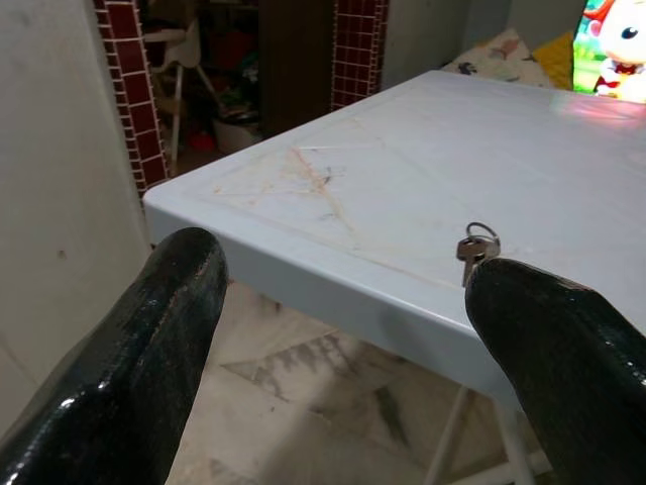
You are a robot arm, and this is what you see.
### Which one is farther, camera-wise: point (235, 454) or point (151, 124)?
point (235, 454)

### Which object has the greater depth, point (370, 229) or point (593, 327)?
point (370, 229)

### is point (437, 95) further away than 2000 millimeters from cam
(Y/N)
N

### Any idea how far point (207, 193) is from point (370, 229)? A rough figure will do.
148 millimeters

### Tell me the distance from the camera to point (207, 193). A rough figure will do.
359 millimeters

